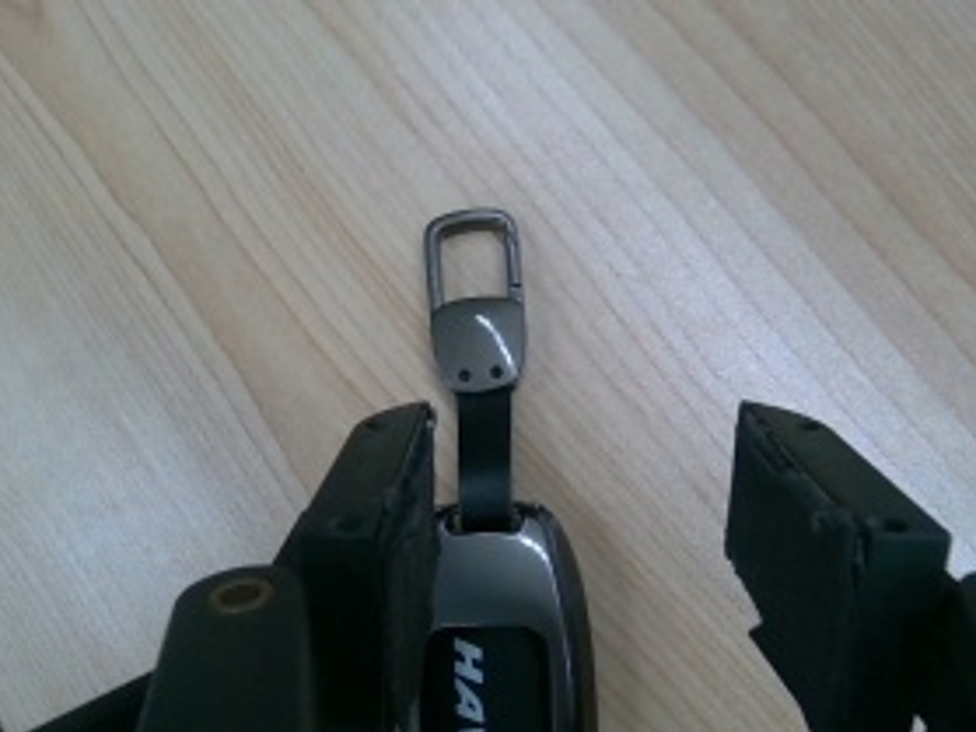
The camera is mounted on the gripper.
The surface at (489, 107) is 0 cm above the tabletop.
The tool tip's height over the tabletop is 6 cm.
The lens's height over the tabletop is 17 cm.
